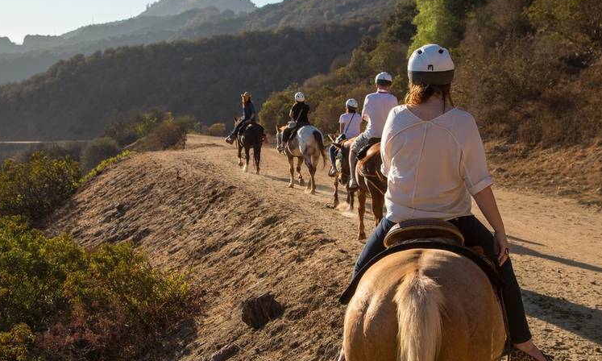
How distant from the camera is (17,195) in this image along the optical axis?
23121 mm

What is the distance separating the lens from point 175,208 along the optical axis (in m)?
17.0

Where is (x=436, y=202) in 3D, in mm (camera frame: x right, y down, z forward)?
(833, 137, 3734)

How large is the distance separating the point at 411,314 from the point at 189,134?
40435 mm

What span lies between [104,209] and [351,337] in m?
18.8

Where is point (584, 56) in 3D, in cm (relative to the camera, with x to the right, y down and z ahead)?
(946, -413, 2042)

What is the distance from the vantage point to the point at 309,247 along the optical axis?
32.7ft

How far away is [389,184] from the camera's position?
394 centimetres

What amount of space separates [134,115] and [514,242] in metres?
60.0

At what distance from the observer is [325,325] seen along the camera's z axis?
7.18 metres

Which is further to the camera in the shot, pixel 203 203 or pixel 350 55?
pixel 350 55

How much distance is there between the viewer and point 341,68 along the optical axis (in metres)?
47.9

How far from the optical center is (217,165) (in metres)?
21.5

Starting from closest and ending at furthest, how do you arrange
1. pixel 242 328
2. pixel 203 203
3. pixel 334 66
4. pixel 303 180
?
pixel 242 328 → pixel 203 203 → pixel 303 180 → pixel 334 66

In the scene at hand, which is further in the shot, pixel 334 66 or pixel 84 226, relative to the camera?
pixel 334 66

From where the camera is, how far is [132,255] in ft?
36.2

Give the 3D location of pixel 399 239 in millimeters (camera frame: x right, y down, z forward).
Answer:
(612, 370, 3770)

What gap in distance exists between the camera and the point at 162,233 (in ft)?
52.3

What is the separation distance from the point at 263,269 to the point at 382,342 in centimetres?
734

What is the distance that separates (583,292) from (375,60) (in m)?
32.8

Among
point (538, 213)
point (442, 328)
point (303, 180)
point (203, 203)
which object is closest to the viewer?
point (442, 328)

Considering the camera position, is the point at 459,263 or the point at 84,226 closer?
the point at 459,263

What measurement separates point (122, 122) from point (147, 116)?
6447 mm
